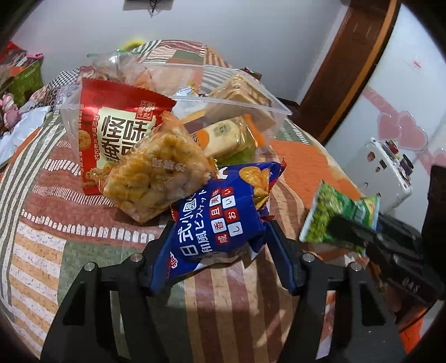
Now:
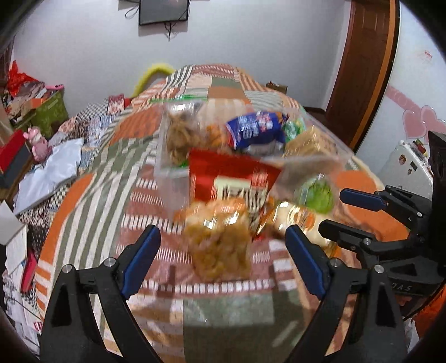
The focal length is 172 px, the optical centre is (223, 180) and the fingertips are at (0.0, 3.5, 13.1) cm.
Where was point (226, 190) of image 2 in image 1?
[107, 121]
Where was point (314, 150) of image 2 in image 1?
[233, 95]
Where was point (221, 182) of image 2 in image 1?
[105, 112]
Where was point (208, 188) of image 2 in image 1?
[91, 119]
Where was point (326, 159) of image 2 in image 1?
[247, 105]
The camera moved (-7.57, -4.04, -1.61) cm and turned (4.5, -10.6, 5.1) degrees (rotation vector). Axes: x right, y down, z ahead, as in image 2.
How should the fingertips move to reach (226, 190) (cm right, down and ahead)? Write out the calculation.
In image 1: (107, 121)
Lens distortion: too large to triangulate
Depth by eye ≈ 14.1 cm
Right of the camera = (x - centre x) · depth / focal length = (226 - 223) · 14.1 / 172 = 0.2 cm
Down from the camera = (y - centre y) · depth / focal length = (190 - 180) · 14.1 / 172 = 0.8 cm
From the fingertips = (right, down, depth) - fingertips = (0.2, 0.8, 14.1) - (0.0, 3.5, 13.1) = (0.2, -2.7, 1.0) cm
Between the fingers? no
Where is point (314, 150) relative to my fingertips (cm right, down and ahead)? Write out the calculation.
In image 1: (233, 95)
Lens distortion: too large to triangulate
Depth by eye ≈ 18.0 cm
Right of the camera ≈ 10.8 cm
Down from the camera ≈ -3.5 cm
From the fingertips = (right, down, depth) - fingertips = (10.8, -3.5, 18.0) - (0.0, 3.5, 13.1) = (10.8, -7.0, 4.9) cm
Between the fingers? no
